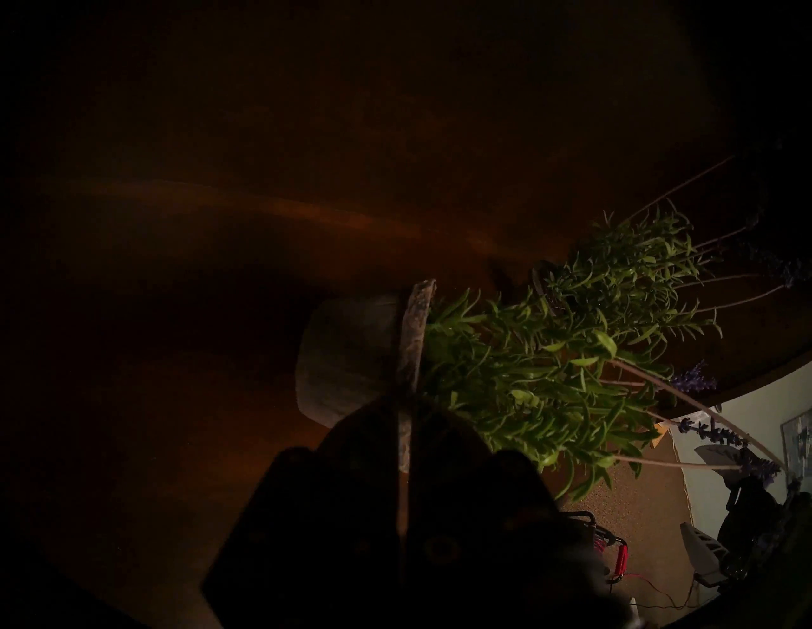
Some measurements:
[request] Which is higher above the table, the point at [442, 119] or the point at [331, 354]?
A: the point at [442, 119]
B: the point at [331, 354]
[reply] A: the point at [442, 119]
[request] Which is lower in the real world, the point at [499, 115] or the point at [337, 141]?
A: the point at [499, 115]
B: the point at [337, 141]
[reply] B: the point at [337, 141]
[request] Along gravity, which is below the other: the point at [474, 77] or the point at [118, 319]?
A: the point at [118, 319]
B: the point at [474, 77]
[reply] A: the point at [118, 319]
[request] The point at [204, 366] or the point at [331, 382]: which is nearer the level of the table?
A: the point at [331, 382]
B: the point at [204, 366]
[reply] B: the point at [204, 366]
